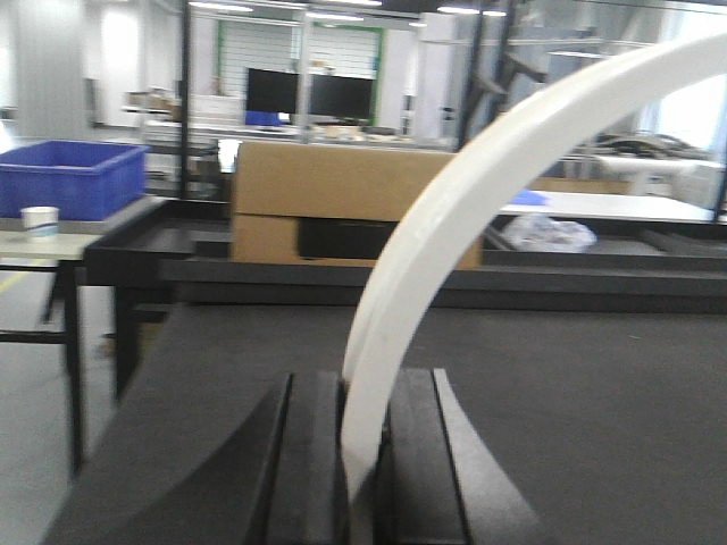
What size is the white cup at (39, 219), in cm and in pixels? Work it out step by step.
Physical size: about 8.5 cm
Endpoints: (39, 207), (39, 241)
Size in pixels = 241 - 207 = 34 px
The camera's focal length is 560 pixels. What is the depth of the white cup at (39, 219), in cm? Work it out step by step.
Depth = focal length * physical size / size in pixels = 560 * 8.5 / 34 = 140.0 cm
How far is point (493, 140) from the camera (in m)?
0.09
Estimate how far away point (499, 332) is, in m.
0.97
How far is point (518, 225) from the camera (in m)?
1.92
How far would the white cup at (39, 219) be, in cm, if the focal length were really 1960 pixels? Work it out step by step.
Depth = focal length * physical size / size in pixels = 1960 * 8.5 / 34 = 490.0 cm
